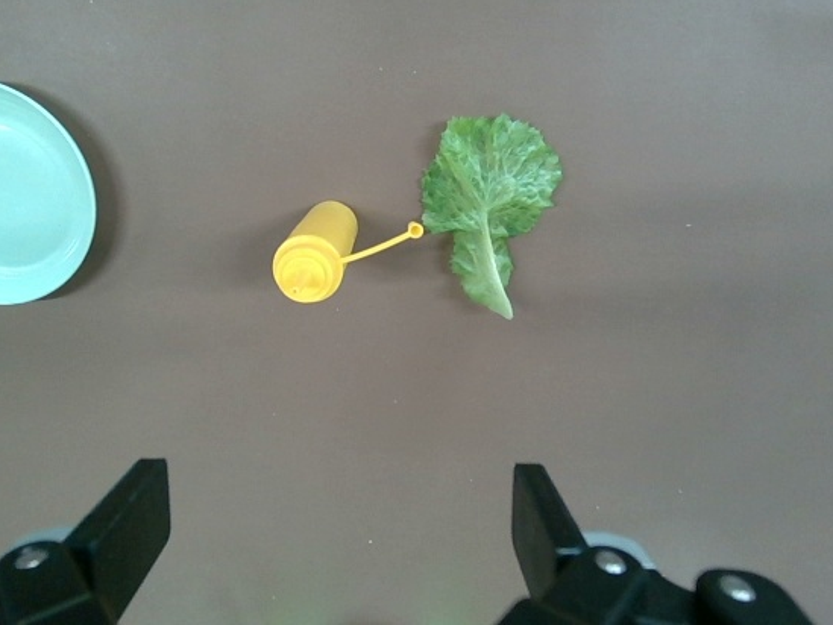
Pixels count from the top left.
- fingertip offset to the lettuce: right: 103 millimetres, up: 90 millimetres and forward: 341 millimetres
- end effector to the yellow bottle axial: 221 millimetres
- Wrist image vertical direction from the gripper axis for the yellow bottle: up
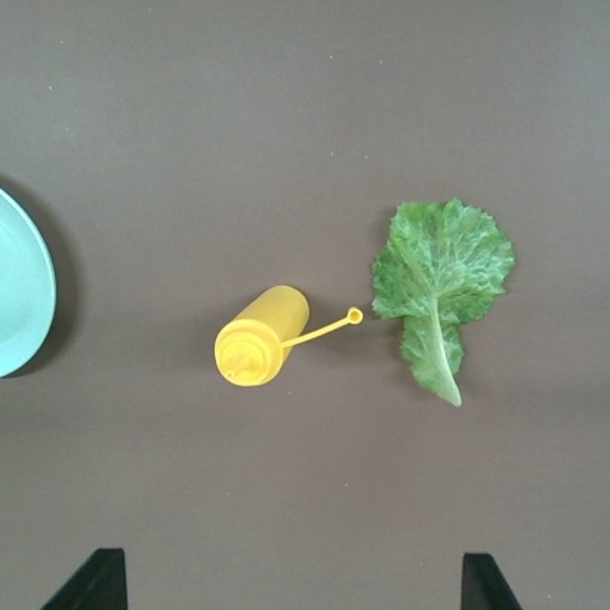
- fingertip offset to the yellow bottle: left: 42 millimetres, up: 42 millimetres and forward: 215 millimetres
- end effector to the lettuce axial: 326 millimetres
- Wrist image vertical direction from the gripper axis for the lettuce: up
